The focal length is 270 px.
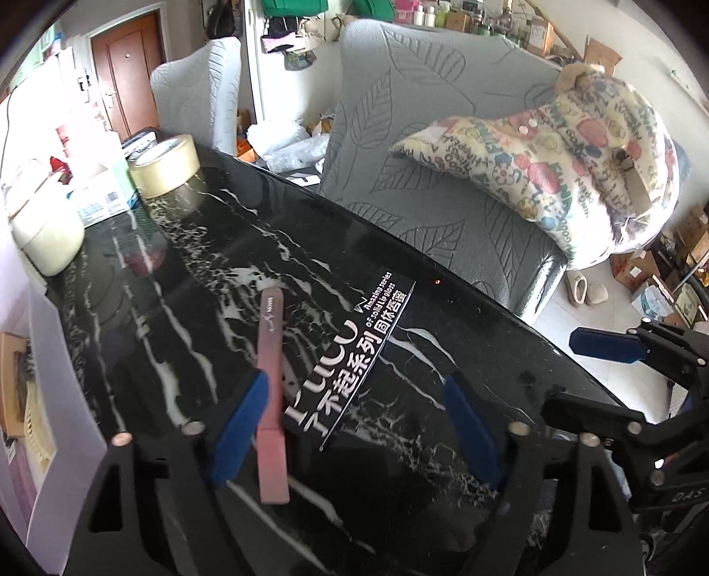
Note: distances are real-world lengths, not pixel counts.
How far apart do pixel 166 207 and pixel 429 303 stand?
0.311 meters

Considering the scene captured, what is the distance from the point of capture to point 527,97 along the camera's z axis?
21.6cm

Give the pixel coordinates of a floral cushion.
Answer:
[576, 155]

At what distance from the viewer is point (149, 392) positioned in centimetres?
14.0

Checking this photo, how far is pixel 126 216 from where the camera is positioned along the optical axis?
256 mm

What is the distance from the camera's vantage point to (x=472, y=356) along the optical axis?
165mm

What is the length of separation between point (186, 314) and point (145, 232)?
0.496 ft

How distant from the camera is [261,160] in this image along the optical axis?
158.0 cm

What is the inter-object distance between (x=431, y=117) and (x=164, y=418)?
424mm

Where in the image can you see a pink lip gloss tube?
[271,380]

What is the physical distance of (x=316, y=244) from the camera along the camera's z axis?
0.219 metres

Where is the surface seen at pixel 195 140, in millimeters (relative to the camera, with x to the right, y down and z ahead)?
(-329, -332, 425)

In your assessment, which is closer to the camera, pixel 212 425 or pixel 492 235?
pixel 212 425

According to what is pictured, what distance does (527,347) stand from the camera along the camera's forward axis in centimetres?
16.8

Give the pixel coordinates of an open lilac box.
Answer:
(40, 398)

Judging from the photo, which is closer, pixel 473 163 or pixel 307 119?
pixel 473 163

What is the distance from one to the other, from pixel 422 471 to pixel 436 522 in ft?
0.110

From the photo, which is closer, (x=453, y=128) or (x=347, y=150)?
(x=453, y=128)

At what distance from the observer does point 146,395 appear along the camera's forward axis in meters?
0.139

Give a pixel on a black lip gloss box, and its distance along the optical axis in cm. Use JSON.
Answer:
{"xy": [354, 359], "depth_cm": 14.3}

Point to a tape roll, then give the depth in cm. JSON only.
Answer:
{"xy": [163, 168], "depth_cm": 25.5}

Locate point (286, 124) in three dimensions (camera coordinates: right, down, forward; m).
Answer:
(-0.471, -1.248, 1.601)

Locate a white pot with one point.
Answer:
[44, 234]
